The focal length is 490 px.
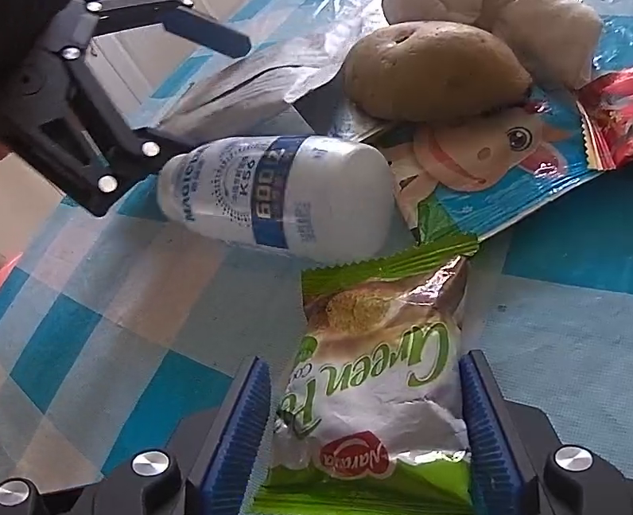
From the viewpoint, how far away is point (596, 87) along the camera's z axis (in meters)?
0.151

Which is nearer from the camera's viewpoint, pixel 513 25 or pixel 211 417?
pixel 211 417

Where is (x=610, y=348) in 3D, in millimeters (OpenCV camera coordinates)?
(77, 25, 111)

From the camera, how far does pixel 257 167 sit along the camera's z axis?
151 mm

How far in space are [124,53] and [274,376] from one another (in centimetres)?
159.3

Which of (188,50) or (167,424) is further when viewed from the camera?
(188,50)

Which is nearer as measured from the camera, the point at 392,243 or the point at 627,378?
the point at 627,378

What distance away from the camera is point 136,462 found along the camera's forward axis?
7.8 centimetres

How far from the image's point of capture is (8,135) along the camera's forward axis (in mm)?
164

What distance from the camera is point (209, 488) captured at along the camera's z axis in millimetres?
77

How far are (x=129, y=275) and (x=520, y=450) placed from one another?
19.8 cm

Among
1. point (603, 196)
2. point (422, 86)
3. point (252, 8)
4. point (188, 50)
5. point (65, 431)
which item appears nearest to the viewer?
point (603, 196)

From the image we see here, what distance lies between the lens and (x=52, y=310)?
24.4 cm

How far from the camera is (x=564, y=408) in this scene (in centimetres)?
10.8

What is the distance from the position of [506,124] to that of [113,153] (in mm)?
152

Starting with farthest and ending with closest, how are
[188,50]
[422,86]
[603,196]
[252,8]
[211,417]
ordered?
[188,50]
[252,8]
[422,86]
[603,196]
[211,417]

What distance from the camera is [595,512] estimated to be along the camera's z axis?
5.8 cm

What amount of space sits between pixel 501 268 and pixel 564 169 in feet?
0.127

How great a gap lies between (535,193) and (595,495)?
101 mm

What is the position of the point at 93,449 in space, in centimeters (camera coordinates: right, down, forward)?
(-8.9, 7.4, 16.8)

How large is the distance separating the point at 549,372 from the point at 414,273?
4.6 centimetres

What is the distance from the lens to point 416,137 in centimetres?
17.3

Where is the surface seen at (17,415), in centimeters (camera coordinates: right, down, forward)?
(-15.1, 7.8, 20.3)
